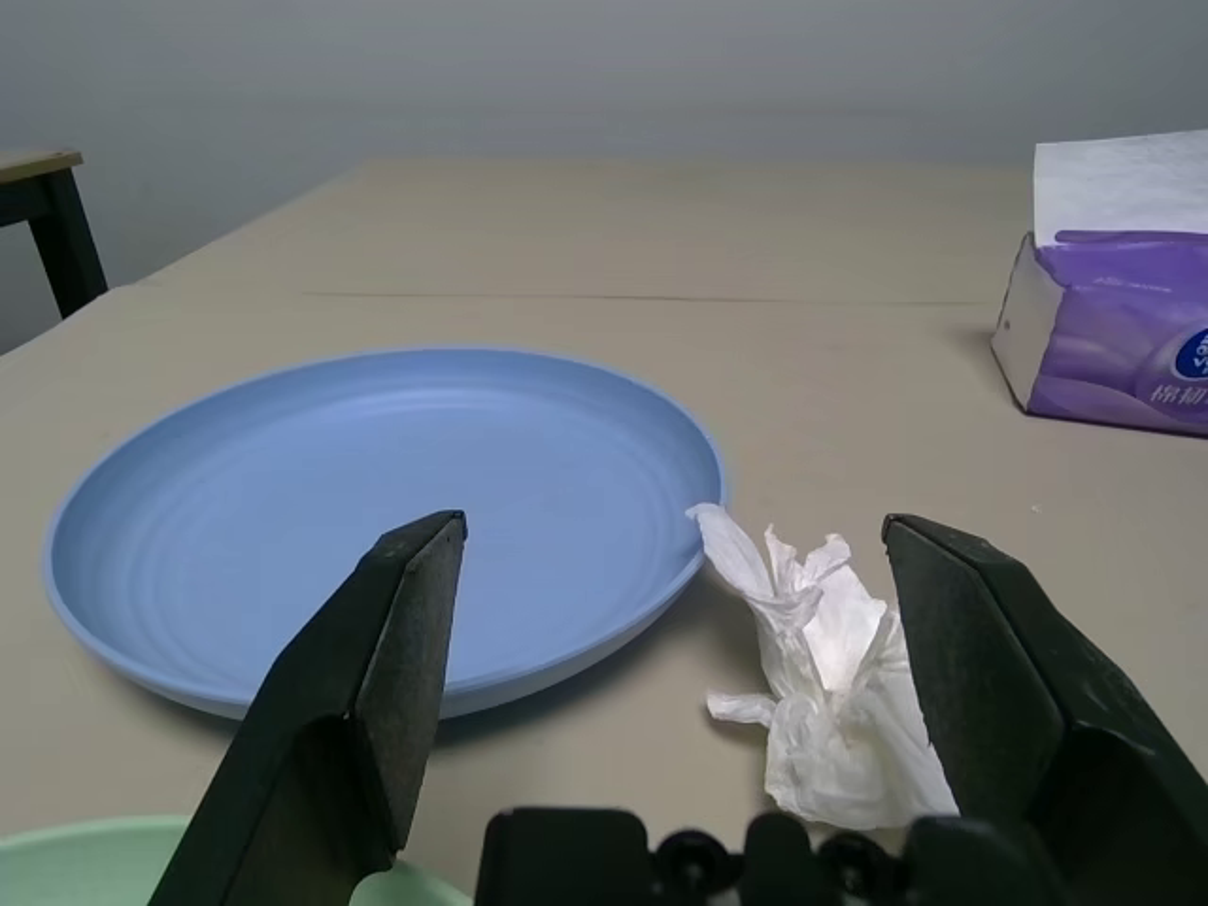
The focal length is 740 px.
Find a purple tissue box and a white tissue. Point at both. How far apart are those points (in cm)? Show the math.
Purple tissue box: pixel (1101, 338), depth ≈ 29.1 cm
White tissue: pixel (1146, 180), depth ≈ 31.1 cm
Offset in the image plane ≈ 7.9 cm
Depth offset = 31.1 − 29.1 = 2.0 cm
Straight-line distance = √(offset in the image plane² + depth offset²) = √(7.9² + 2.0²) = 8.1 cm
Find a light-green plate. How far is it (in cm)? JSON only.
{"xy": [99, 863], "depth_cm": 13.6}
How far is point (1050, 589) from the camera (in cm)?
21.7
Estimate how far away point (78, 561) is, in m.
0.191
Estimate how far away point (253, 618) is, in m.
0.190
